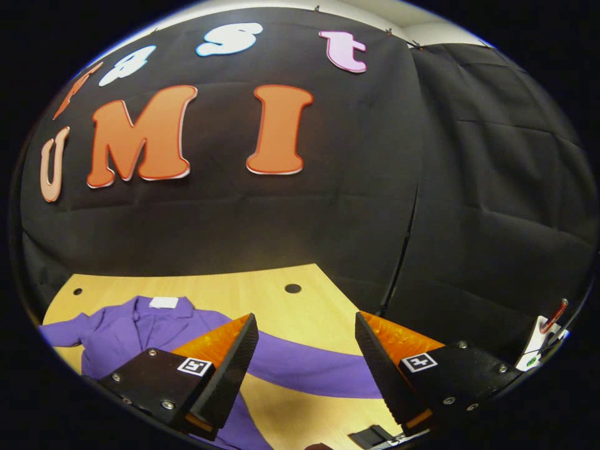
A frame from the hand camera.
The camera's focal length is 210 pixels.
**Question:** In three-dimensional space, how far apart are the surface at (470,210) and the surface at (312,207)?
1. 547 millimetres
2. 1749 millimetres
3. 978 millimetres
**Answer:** 1

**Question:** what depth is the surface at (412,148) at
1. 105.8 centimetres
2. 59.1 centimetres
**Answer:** 2

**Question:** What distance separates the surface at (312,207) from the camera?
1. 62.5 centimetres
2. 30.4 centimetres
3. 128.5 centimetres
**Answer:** 1

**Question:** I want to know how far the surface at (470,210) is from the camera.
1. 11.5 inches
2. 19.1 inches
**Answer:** 2

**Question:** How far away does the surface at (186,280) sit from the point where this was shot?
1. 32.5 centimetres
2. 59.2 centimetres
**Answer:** 2

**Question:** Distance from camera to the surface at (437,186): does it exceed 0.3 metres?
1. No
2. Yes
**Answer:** 2

